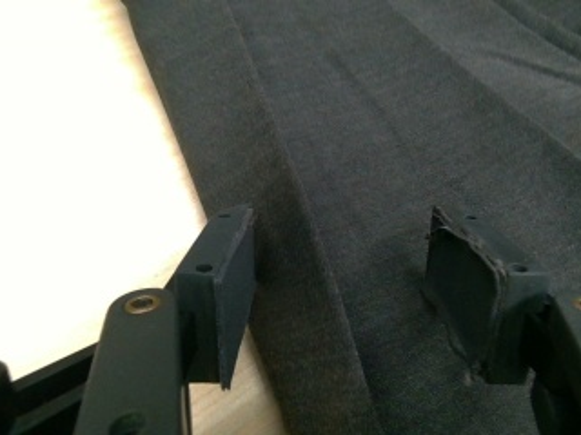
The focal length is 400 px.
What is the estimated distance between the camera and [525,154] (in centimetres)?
13.9

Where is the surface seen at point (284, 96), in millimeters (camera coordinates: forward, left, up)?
(147, 2, 45)

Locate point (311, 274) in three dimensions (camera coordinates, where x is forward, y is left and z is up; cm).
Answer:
(9.6, -0.5, -1.4)

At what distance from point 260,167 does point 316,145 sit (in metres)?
0.032

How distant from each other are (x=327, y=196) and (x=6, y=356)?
9.5 centimetres

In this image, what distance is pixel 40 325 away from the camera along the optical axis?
105mm

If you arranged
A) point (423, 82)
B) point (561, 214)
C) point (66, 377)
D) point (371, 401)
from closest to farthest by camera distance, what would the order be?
point (66, 377), point (371, 401), point (561, 214), point (423, 82)

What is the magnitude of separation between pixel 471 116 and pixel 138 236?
12.9 cm

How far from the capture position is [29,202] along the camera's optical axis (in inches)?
4.72

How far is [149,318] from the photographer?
0.062 meters

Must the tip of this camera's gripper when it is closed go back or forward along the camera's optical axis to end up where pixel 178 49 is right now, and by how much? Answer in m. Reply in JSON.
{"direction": "forward", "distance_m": 0.025}

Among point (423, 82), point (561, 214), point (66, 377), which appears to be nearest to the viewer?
point (66, 377)

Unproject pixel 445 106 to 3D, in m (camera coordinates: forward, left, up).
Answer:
(0.155, -0.063, 0.045)

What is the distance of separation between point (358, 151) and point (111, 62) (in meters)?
0.097

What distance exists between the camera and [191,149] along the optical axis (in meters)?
0.116

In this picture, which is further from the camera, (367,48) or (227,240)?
(367,48)

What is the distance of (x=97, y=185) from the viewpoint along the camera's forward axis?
4.96 inches

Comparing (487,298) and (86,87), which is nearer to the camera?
(487,298)

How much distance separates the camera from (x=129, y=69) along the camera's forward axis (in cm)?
14.4

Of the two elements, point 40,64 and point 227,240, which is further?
point 40,64

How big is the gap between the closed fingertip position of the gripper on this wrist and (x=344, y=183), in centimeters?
2.4

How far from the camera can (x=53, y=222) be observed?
0.388 ft

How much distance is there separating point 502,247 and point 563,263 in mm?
64

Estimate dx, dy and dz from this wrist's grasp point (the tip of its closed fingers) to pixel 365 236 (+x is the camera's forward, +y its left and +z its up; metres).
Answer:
(0.005, -0.007, 0.002)

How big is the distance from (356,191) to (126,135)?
8.0 centimetres

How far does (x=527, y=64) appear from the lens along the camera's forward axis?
172 millimetres

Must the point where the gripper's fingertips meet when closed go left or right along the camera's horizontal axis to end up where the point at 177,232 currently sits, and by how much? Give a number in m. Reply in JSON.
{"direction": "left", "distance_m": 0.050}
